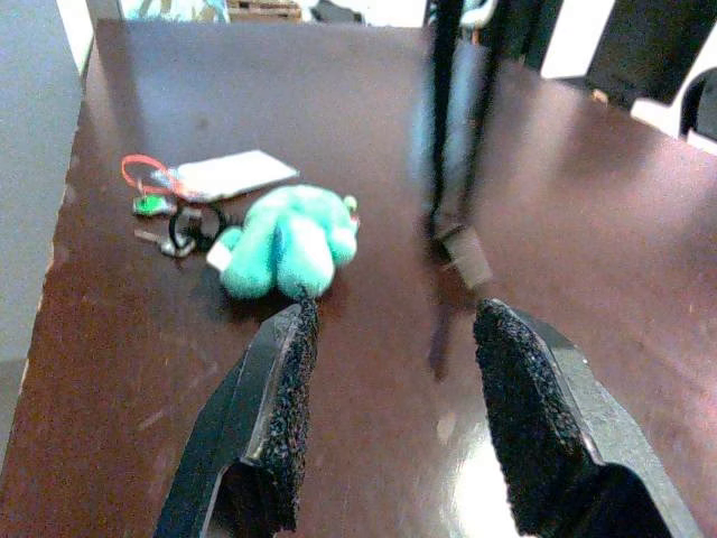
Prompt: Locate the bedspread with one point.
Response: I can't find the bedspread in this picture.

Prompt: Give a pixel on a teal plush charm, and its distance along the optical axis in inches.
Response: (289, 241), 10.0in

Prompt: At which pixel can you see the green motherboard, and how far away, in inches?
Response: This photo doesn't show any green motherboard.

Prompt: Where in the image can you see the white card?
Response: (229, 172)

